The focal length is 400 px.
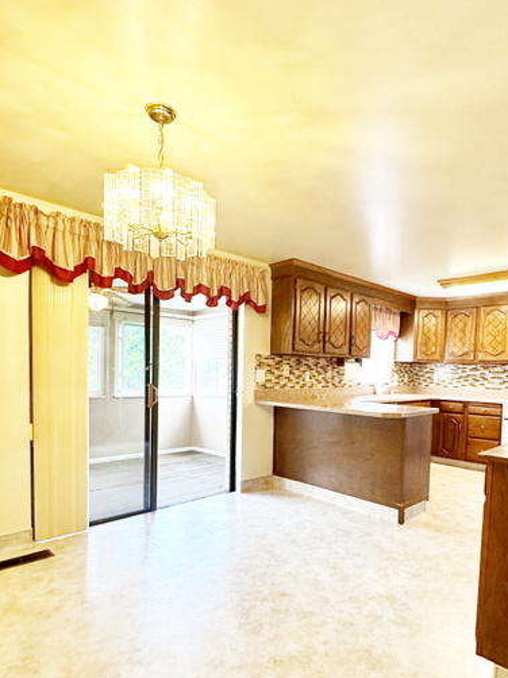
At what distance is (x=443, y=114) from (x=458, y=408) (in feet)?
14.0

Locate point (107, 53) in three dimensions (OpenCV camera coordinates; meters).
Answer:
(-0.49, -0.96, 1.63)

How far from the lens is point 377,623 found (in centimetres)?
177

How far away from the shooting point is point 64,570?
2.45 meters

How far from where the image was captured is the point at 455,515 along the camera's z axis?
3.23 m

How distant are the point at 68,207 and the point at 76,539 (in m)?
2.40

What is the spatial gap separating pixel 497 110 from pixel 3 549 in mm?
3718

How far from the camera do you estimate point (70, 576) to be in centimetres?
238

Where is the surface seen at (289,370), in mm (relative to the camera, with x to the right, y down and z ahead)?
(430, 398, 4507)

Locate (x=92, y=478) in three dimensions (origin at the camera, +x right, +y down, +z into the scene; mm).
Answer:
(-1668, 1517, 4309)

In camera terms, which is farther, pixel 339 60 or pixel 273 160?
pixel 273 160

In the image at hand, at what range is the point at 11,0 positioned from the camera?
4.80 feet

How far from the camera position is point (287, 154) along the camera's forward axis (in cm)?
219

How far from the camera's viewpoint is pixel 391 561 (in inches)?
95.3

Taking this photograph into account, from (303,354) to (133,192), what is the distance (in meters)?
2.79

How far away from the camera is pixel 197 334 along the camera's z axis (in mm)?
5999

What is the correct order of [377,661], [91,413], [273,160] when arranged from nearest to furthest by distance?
[377,661]
[273,160]
[91,413]

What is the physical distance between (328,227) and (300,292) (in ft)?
3.61

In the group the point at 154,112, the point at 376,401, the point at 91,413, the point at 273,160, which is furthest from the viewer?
the point at 376,401

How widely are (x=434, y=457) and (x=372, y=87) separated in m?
4.91

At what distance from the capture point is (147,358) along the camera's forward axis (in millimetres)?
3649

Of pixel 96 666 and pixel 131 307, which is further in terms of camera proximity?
pixel 131 307

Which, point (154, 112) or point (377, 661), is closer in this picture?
point (377, 661)
